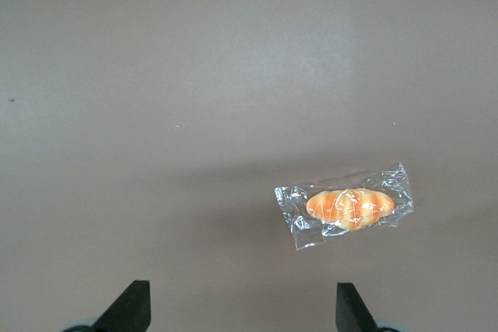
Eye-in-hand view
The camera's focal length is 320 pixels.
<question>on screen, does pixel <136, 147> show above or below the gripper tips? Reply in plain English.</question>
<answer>In the image, pixel <136, 147> is above the gripper tips.</answer>
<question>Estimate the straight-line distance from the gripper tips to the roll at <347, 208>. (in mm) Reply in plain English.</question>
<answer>The straight-line distance between the gripper tips and the roll at <347, 208> is 339 millimeters.</answer>
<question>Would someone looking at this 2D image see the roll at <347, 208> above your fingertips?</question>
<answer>Yes.</answer>
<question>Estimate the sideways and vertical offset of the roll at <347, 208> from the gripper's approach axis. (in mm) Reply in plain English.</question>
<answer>The alignment correction needed for the roll at <347, 208> in gripper coordinates is 139 millimeters right and 56 millimeters down.</answer>
